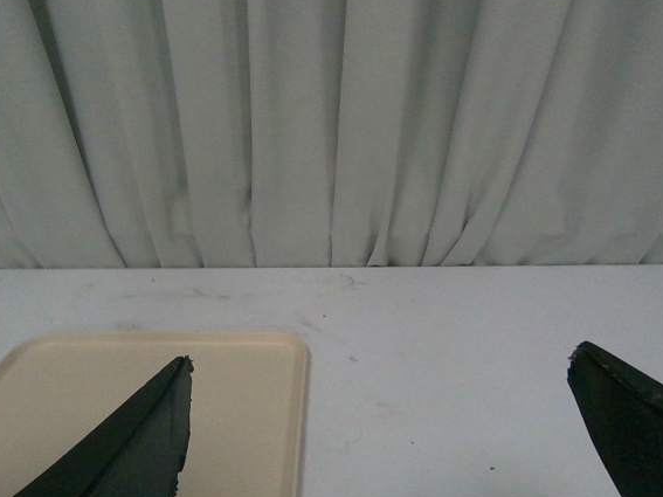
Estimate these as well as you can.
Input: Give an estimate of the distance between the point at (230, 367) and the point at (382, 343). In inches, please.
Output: ~6.4 inches
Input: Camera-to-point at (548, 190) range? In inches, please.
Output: ~22.0 inches
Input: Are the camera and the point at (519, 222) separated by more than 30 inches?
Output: no
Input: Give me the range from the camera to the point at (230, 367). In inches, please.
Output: ~18.3 inches
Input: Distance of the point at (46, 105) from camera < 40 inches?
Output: yes
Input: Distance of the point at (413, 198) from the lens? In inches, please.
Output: ~22.4 inches
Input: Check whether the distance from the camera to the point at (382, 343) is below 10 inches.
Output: no
